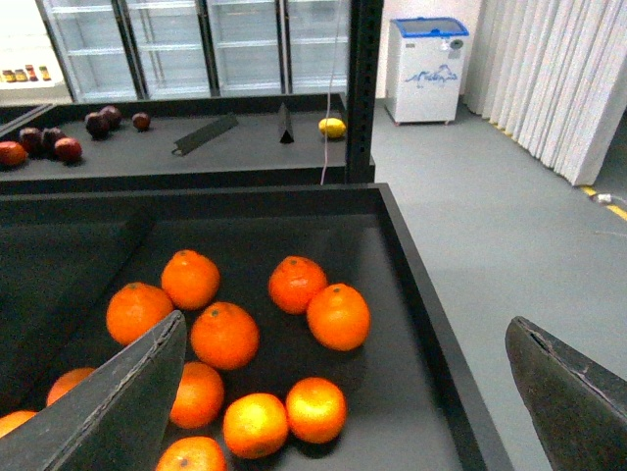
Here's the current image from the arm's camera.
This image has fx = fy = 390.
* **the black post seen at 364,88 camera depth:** 82.0 cm
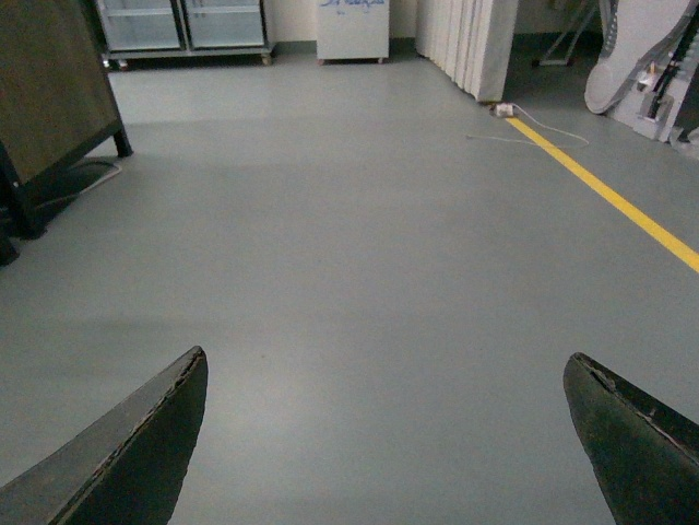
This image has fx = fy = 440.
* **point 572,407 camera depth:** 9.6 cm
